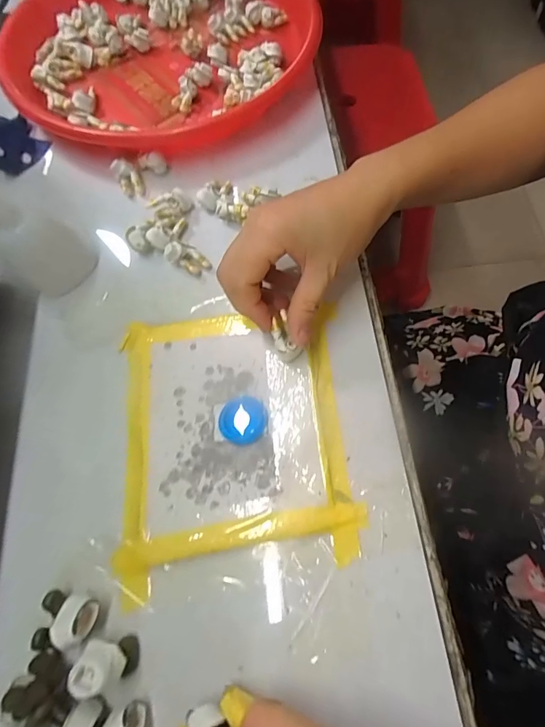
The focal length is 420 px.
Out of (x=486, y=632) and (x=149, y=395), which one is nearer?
(x=149, y=395)

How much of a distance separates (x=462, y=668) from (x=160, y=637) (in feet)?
0.534

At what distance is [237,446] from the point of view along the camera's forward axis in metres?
0.278

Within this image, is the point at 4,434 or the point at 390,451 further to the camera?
the point at 4,434

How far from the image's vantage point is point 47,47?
1.378ft

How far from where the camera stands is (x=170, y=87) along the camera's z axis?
0.399 meters

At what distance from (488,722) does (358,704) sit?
0.209 meters

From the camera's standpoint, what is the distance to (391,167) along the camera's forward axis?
246 millimetres

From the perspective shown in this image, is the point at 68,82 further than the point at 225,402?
Yes

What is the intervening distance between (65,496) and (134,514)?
0.042 m

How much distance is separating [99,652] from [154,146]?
338 mm

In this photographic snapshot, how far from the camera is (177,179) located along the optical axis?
0.369m

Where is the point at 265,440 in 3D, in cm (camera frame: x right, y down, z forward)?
(-0.1, 4.6, 27.6)

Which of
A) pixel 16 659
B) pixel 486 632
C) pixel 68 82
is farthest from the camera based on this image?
pixel 68 82

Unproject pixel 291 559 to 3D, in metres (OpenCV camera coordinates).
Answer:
(0.015, 0.111, 0.257)

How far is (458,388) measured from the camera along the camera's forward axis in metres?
0.423

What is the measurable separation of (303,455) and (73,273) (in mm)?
222

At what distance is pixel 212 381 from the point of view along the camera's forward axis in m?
0.295

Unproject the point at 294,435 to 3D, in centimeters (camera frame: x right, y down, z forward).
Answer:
(1.7, 4.4, 27.5)

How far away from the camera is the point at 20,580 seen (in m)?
0.268

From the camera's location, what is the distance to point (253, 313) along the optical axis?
0.879 feet

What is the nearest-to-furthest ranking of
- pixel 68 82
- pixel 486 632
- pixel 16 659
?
pixel 16 659
pixel 486 632
pixel 68 82

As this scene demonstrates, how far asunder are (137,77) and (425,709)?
53.5 centimetres
